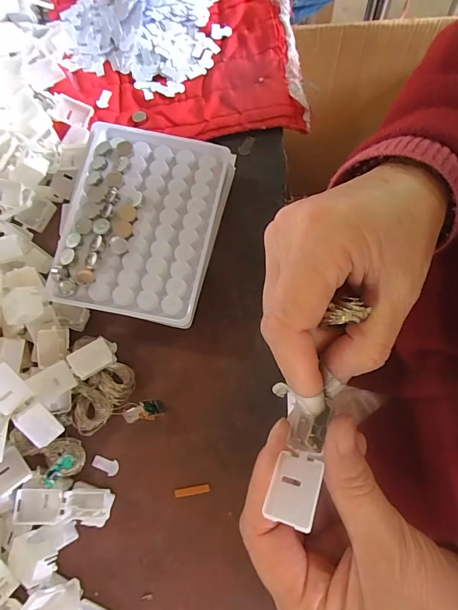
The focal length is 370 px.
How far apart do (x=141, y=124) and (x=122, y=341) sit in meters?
0.175

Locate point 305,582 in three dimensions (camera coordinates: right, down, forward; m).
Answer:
(0.030, 0.109, 0.145)

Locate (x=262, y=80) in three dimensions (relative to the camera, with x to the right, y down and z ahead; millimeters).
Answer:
(28, -186, 308)

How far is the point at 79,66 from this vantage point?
0.331 meters

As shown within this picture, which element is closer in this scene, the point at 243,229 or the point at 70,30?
the point at 243,229

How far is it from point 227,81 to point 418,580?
347 millimetres

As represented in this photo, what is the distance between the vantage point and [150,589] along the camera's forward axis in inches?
8.86

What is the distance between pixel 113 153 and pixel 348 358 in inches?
8.28

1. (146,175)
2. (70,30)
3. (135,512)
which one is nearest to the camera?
(135,512)

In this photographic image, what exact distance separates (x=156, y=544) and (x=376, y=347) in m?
0.185

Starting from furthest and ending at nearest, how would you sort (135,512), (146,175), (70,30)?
1. (70,30)
2. (146,175)
3. (135,512)

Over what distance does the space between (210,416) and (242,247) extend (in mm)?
121

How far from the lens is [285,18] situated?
31.3 cm

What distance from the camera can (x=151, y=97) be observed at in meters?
0.313

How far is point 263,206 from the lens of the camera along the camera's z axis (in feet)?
0.918

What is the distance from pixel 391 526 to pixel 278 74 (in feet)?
1.061

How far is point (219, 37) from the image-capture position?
323mm

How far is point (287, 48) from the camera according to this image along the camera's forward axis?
309 millimetres

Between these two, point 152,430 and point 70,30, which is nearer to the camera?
point 152,430

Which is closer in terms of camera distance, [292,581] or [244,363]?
[292,581]

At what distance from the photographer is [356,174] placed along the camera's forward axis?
19.0cm

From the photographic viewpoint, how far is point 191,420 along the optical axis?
0.250m

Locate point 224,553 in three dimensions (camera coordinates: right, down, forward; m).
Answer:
(-0.002, 0.150, 0.225)
